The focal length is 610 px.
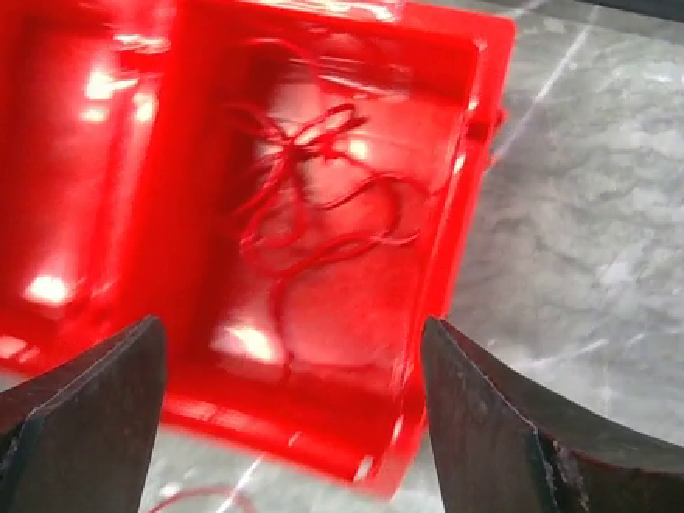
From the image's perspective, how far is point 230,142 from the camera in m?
0.27

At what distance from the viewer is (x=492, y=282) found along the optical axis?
0.876ft

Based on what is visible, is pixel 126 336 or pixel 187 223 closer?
pixel 126 336

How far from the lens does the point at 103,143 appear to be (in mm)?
288

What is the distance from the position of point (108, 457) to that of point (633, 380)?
22.6 centimetres

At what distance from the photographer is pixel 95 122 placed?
288 millimetres

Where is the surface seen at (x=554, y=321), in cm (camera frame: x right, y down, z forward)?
(9.0, 2.7, 26.4)

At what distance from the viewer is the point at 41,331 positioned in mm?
277

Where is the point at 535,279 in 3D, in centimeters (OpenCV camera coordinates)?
(8.2, 1.0, 26.4)

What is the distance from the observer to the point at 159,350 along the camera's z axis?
0.14 metres

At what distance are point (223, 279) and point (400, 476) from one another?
12.0cm

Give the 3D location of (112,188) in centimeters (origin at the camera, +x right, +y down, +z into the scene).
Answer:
(-7.9, -2.3, 20.6)

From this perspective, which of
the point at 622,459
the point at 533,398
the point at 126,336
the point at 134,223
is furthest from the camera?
the point at 134,223

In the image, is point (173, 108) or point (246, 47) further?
point (246, 47)

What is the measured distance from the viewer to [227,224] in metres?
0.28

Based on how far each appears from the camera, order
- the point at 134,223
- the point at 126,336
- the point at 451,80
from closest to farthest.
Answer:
the point at 126,336 < the point at 134,223 < the point at 451,80

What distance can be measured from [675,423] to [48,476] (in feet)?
0.84

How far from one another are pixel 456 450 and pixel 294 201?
0.588ft

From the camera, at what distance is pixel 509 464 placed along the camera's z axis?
0.267ft

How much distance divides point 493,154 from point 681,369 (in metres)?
0.12

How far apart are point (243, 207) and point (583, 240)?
0.485ft

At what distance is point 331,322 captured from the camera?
277mm
